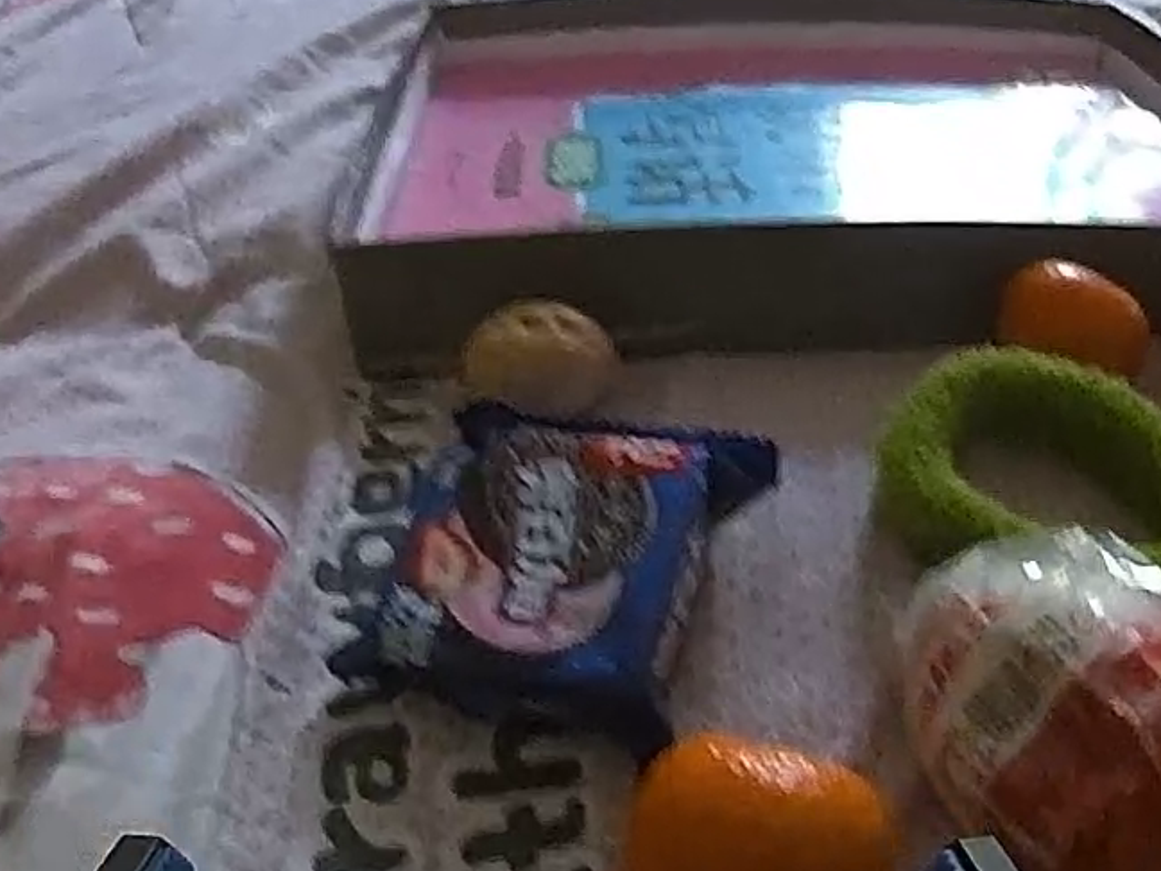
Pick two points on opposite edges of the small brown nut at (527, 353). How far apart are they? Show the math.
Physical size ~ 3.6 cm
Opposite edges: (465, 341), (618, 372)
Size in the image = sqrt((618 - 465)**2 + (372 - 341)**2) = 156 px
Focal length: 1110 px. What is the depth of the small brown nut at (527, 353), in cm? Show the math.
Distance = focal length * physical size / size in the image = 1110 * 3.6 / 156 = 25.6 cm
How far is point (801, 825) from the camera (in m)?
0.151
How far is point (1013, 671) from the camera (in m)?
0.153
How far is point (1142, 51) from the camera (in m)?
0.388
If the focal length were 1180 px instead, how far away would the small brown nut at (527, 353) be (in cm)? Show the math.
Distance = focal length * physical size / size in the image = 1180 * 3.6 / 156 = 27.2 cm
